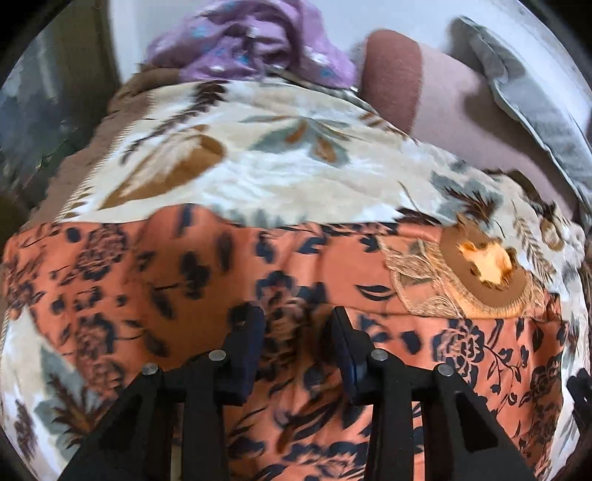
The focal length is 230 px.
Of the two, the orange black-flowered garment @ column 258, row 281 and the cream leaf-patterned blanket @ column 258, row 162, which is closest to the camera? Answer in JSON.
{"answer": "orange black-flowered garment"}

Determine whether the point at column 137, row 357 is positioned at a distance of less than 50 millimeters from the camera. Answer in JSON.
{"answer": false}

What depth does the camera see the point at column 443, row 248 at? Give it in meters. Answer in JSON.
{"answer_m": 0.195}

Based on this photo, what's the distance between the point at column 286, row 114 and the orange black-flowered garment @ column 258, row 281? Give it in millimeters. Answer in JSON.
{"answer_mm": 252}

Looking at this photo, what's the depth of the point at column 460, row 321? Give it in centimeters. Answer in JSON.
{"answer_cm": 16.1}

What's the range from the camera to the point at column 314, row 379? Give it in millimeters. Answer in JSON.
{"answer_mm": 124}

